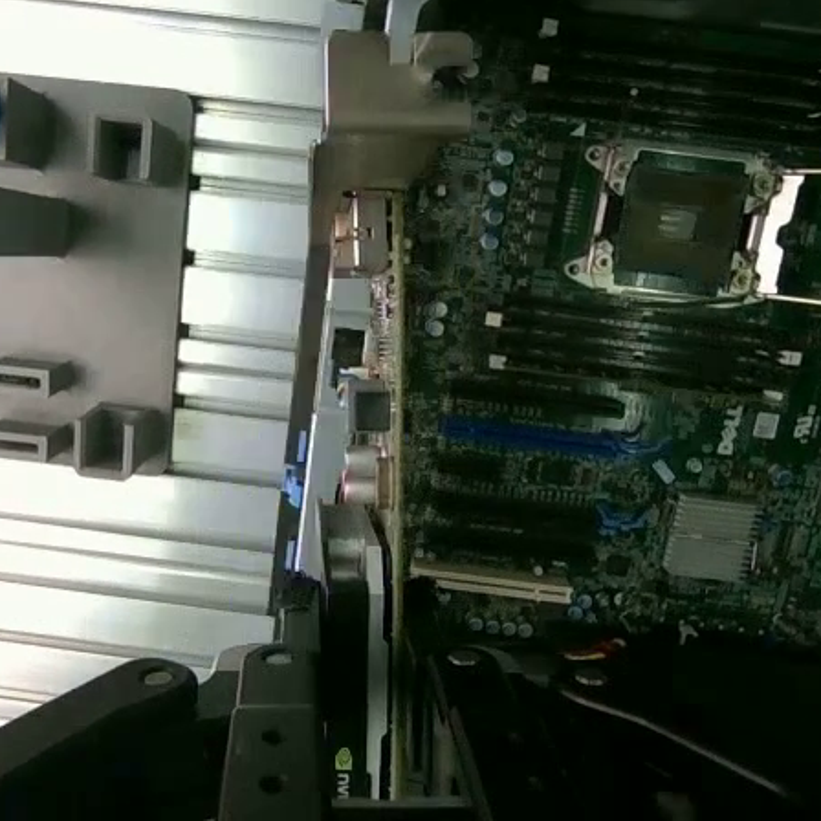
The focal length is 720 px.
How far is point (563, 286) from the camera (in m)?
0.36
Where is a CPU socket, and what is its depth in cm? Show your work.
Pixel: (680, 207)
Edge pixels: (596, 212), (757, 233)
Apparent size = sqrt((757 - 596)**2 + (233 - 212)**2) = 162 px
Actual size ~ 8.0 cm
Distance from the camera = focal length * actual size / apparent size = 720 * 8.0 / 162 = 35.6 cm
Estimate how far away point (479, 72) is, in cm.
34.7
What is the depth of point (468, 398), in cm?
37.8
